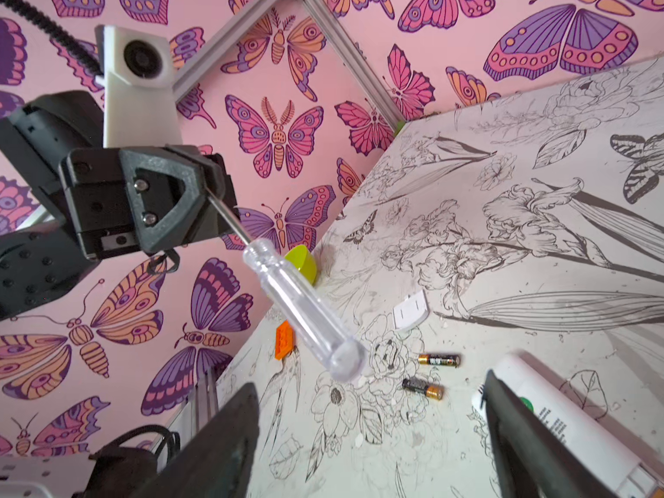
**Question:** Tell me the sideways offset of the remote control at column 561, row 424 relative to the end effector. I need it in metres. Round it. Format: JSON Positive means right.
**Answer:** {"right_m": 0.13}

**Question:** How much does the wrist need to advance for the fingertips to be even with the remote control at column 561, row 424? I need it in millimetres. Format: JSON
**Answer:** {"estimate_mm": 57}

